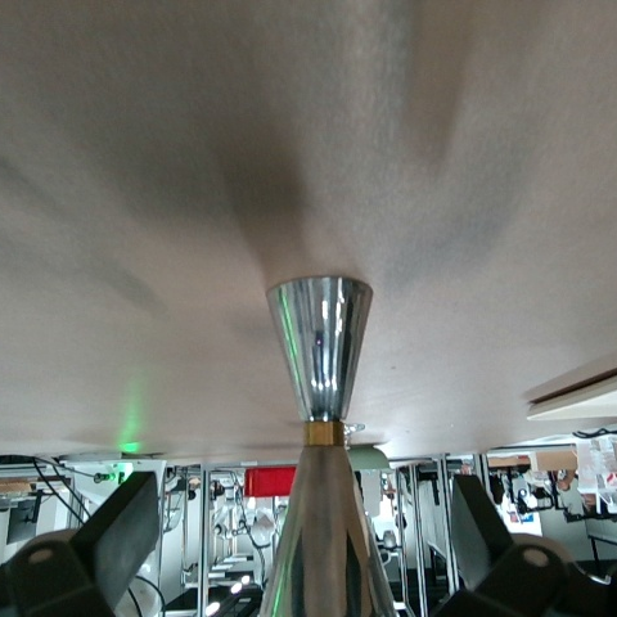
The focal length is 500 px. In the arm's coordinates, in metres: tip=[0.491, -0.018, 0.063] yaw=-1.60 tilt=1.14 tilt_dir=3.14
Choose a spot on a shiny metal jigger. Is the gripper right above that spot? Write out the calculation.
Shiny metal jigger: pixel (321, 373)
Where the gripper would land: (302, 455)
Offset right in the image ≈ 0.008 m
Offset up in the image ≈ 0.004 m
Image right, in the arm's axes = (cos(yaw), sin(yaw)) = (cos(-1.60), sin(-1.60)) = (-0.029, -1.000)
Image up, in the arm's axes = (-sin(yaw), cos(yaw)) = (1.000, -0.029)
Move = offset right · image right + offset up · image up = 0.008 · (-0.029, -1.000) + 0.004 · (1.000, -0.029) = (0.004, -0.008) m
Target = tip + move = (0.491, -0.018) + (0.004, -0.008) = (0.495, -0.026) m
Length of the move = √(0.004² + (-0.008)²) = 0.009 m
Lined up (within 0.02 m)? 0.009 < 0.02, so yes
